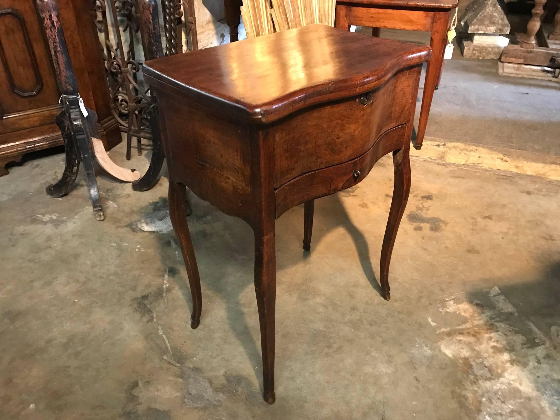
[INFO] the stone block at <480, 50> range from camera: 4.04 meters
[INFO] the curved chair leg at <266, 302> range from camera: 1.32 meters
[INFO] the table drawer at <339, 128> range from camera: 1.27 meters
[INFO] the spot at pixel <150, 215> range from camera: 2.15 meters
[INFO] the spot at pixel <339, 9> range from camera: 2.40 meters
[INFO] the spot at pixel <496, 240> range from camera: 2.03 meters
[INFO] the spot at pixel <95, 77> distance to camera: 2.49 meters
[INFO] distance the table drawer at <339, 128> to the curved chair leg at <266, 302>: 0.39 meters
